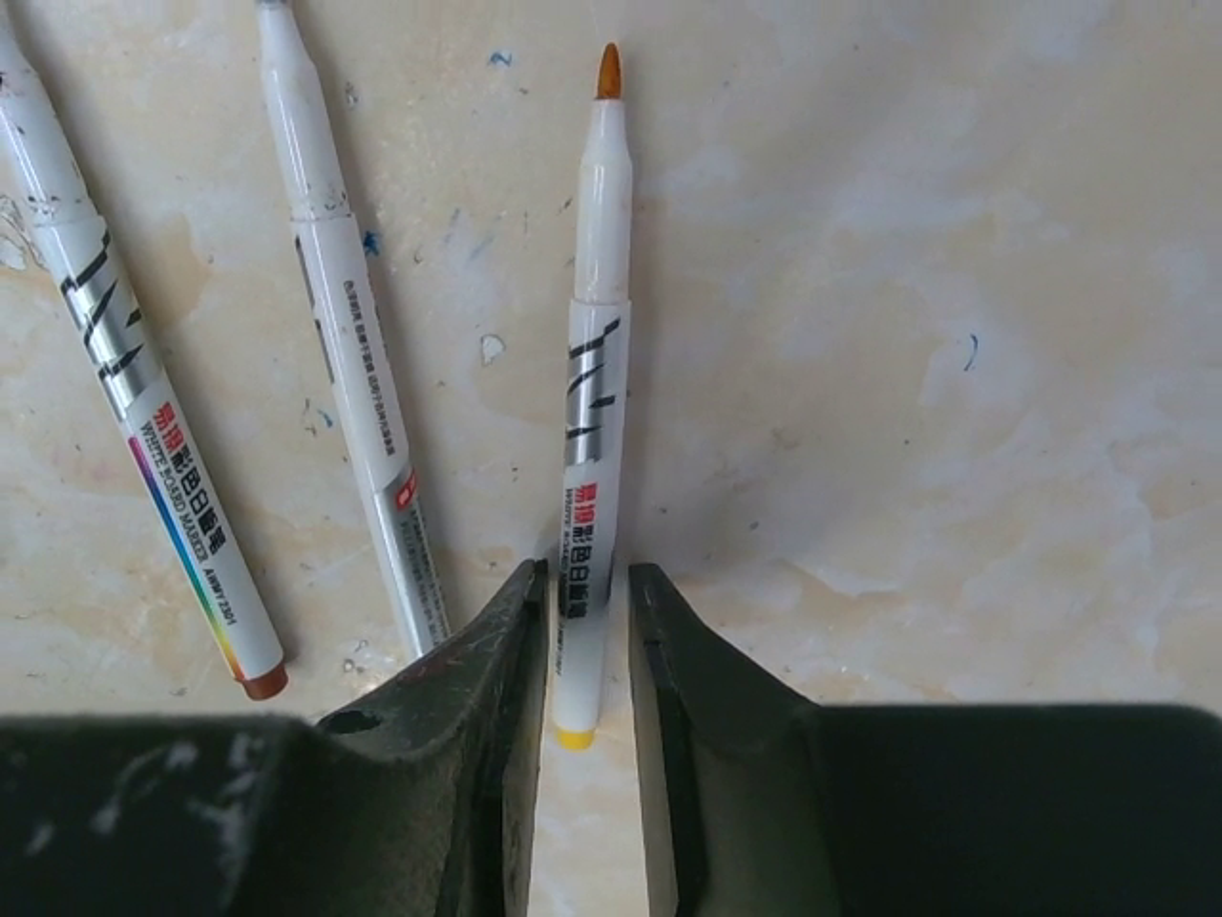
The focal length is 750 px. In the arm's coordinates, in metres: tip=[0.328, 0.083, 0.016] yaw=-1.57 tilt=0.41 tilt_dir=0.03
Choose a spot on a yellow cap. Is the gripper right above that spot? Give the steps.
Yellow cap: at (569, 740)
Going straight down, the gripper lands at: (591, 566)
Gap right in the image ≈ -0.005 m
Gap up in the image ≈ -0.042 m
Image right, in the arm's axes = (cos(yaw), sin(yaw)) = (cos(-1.57), sin(-1.57)) = (0.001, -1.000)
Image up, in the arm's axes = (-sin(yaw), cos(yaw)) = (1.000, 0.001)
Move = gap right · image right + gap up · image up = -0.005 · (0.001, -1.000) + (-0.042) · (1.000, 0.001) = (-0.042, 0.005) m
New position = tip + move = (0.328, 0.083) + (-0.042, 0.005) = (0.286, 0.088) m
Distance to move = √((-0.042)² + 0.005²) = 0.042 m
Lined up (within 0.02 m)? 0.042 ≥ 0.02, so no
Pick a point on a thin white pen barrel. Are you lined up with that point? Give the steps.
Thin white pen barrel: at (69, 230)
Going straight down, the gripper lands at: (591, 566)
Gap right in the image ≈ -0.081 m
Gap up in the image ≈ 0.065 m
Image right, in the arm's axes = (cos(yaw), sin(yaw)) = (cos(-1.57), sin(-1.57)) = (0.001, -1.000)
Image up, in the arm's axes = (-sin(yaw), cos(yaw)) = (1.000, 0.001)
Move = gap right · image right + gap up · image up = -0.081 · (0.001, -1.000) + 0.065 · (1.000, 0.001) = (0.065, 0.081) m
New position = tip + move = (0.328, 0.083) + (0.065, 0.081) = (0.393, 0.164) m
Distance to move = √(0.065² + 0.081²) = 0.104 m
Lined up (within 0.02 m)? 0.104 ≥ 0.02, so no
